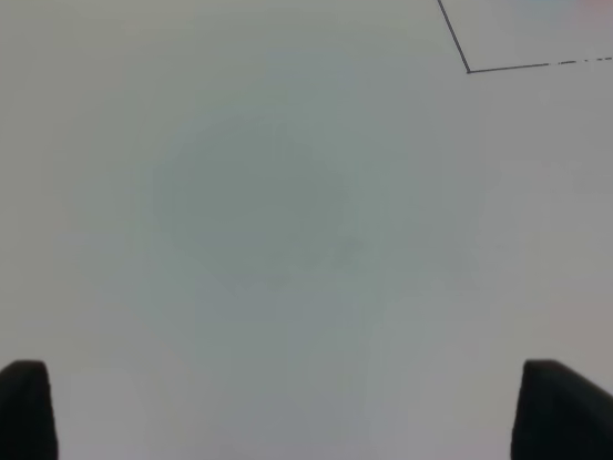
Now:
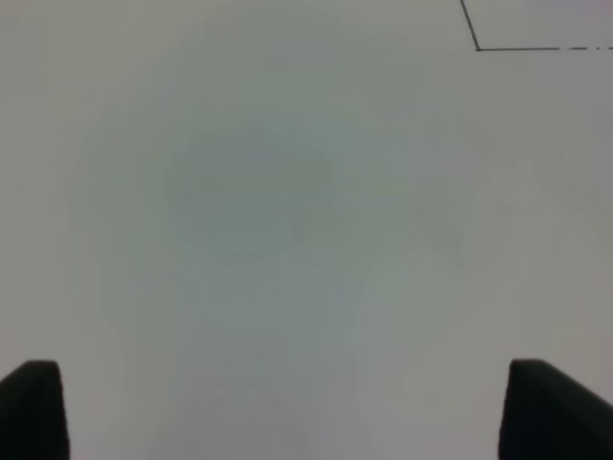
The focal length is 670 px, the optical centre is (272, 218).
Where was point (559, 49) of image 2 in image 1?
[548, 64]
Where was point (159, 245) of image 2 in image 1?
[169, 285]
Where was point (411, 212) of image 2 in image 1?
[413, 235]
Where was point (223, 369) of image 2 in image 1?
[238, 403]
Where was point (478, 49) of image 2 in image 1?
[468, 71]
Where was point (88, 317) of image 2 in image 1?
[105, 360]
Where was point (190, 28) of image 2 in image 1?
[187, 71]
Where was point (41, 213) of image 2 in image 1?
[55, 261]
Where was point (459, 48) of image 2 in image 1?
[449, 70]
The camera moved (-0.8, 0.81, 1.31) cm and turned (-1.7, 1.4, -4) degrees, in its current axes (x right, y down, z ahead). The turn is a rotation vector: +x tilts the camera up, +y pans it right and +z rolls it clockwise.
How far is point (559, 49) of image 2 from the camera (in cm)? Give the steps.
Match in image 1: (548, 64)
Lens distortion: small
Without the rotation = (548, 64) rotated by (1.7, -1.4, 4) degrees = (542, 64)
Parallax in x = 542 - 559 = -17 px
Pixels from centre = 542 - 272 = 270 px
Depth = (focal length · move right - pixels from centre · move ahead) / parallax = (670 · (-0.8) - 270 · 1.31) / (-17) = (-536 - 353.7) / (-17) = -889.7 / (-17) = 52.3 cm
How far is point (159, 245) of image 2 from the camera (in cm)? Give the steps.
Match in image 1: (169, 285)
Lens distortion: small
Without the rotation = (169, 285) rotated by (1.7, -1.4, 4) degrees = (149, 257)
Parallax in y = 257 - 245 = 12 px
Pixels from centre = 257 - 218 = 39 px
Depth = (focal length · move down - pixels from centre · move ahead) / parallax = (670 · 0.81 - 39 · 1.31) / 12 = (542.7 - 51.09) / 12 = 491.61 / 12 = 41.0 cm
